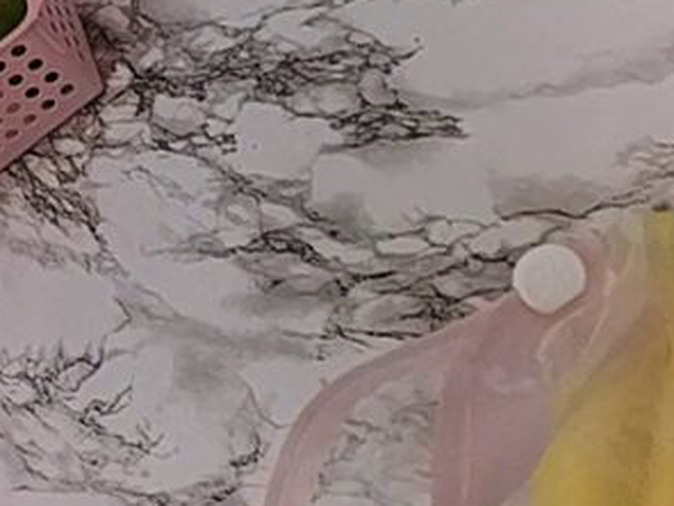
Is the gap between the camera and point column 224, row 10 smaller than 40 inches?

yes

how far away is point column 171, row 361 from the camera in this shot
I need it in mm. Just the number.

379

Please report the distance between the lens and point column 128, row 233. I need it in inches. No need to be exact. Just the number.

16

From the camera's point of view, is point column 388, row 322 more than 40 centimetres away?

no

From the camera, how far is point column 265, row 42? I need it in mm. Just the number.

424

